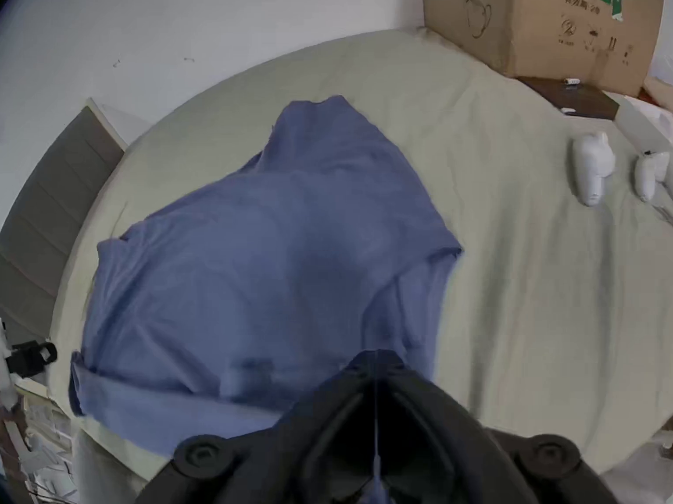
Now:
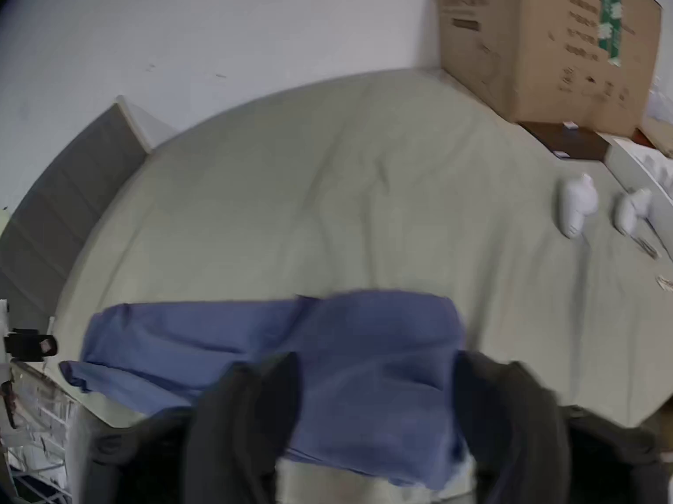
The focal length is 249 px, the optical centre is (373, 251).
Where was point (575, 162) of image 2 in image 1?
[584, 120]
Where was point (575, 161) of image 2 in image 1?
[584, 118]
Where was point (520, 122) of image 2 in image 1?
[519, 77]
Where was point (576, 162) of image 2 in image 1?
[585, 120]
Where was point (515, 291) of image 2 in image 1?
[534, 274]
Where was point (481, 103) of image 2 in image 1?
[474, 59]
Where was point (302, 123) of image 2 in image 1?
[275, 95]
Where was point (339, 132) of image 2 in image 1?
[315, 98]
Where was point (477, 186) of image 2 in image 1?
[478, 147]
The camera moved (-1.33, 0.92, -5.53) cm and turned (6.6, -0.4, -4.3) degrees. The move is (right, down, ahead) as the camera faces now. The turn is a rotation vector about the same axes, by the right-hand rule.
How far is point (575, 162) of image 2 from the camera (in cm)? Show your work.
Same point in image 1: (584, 120)
Lens distortion: too large to triangulate
Estimated depth ≈ 36.4 cm
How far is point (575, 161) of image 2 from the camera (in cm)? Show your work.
Same point in image 1: (584, 118)
Lens distortion: too large to triangulate
Estimated depth ≈ 36.7 cm
